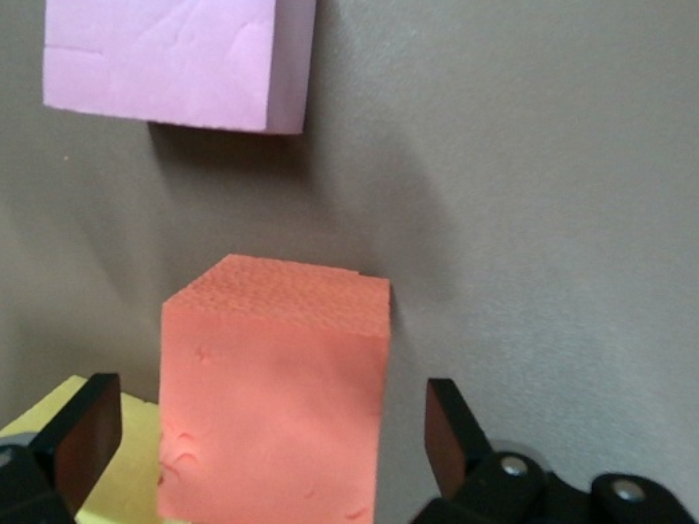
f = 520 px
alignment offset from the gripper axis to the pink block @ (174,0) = Left: 2.1 cm, up: 11.5 cm.
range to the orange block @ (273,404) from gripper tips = 3.3 cm.
